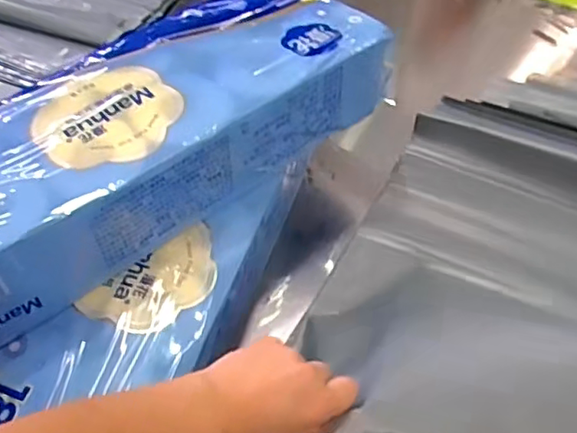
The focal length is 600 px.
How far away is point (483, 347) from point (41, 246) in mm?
413

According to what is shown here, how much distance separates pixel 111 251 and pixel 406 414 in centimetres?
28.3

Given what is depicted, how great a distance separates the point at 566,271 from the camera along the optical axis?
741 mm

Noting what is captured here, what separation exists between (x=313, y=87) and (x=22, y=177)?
300mm

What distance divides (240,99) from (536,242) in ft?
1.323

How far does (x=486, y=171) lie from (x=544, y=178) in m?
0.064

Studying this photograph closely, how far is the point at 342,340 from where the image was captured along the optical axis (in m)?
0.576

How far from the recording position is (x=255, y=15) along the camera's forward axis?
0.686 m

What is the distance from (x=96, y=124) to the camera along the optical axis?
551 millimetres

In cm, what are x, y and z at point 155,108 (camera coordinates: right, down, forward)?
(-12.9, -10.5, 56.4)

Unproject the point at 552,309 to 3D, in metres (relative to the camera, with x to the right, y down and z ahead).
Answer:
(0.254, 0.089, 0.639)

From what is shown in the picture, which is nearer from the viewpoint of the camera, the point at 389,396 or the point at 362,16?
the point at 389,396

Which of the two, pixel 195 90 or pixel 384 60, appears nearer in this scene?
pixel 195 90

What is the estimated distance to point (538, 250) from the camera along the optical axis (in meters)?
0.751

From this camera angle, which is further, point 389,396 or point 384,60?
point 384,60

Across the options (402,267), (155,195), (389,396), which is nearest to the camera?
(389,396)

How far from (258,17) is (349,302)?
33.7cm

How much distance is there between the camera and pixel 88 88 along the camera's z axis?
1.920 ft

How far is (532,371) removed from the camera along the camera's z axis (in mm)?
580

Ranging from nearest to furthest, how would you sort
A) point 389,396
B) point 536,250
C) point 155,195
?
1. point 389,396
2. point 155,195
3. point 536,250

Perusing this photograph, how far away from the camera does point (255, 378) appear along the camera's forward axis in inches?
16.47

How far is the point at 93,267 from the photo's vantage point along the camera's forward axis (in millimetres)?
537

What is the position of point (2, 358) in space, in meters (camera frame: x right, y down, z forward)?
(-0.252, 0.125, 0.504)
